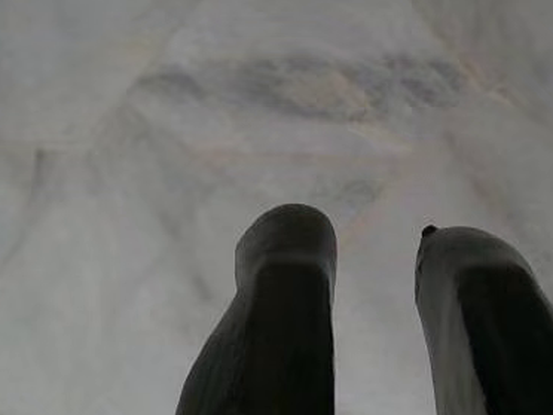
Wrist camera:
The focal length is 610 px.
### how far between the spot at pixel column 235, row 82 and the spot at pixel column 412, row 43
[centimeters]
21.4

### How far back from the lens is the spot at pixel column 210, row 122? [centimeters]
71.9

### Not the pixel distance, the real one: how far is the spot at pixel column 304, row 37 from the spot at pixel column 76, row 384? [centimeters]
48.6

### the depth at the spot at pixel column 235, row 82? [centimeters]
71.8

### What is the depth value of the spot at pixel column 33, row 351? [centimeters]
74.2

